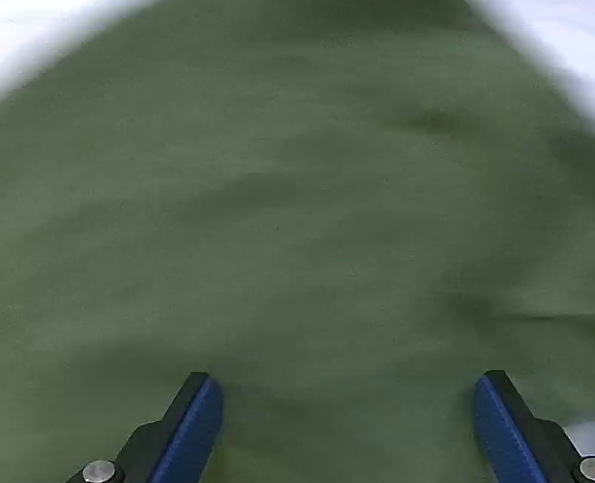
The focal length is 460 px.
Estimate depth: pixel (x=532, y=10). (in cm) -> 18.3 centimeters
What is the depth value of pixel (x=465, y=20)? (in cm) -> 18.1 centimeters
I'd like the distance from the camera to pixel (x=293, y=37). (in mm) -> 182 millimeters
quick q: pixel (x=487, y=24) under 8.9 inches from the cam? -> yes
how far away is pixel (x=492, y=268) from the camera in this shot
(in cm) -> 14.5 centimeters
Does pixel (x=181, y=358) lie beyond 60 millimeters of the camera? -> yes
